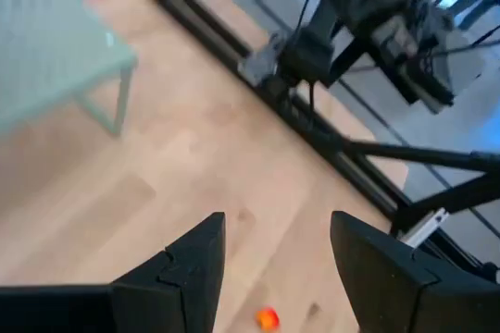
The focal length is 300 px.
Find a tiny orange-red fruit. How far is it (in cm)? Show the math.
Location: (268, 318)
Edges: (256, 320), (279, 320)
Size in pixels = 279 - 256 = 23 px
True size ≈ 3.0 cm
Distance = focal length * true size / size in pixels = 300 * 3.0 / 23 = 39.1 cm
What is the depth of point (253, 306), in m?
0.406
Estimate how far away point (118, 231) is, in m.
0.370
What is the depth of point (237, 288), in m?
0.407
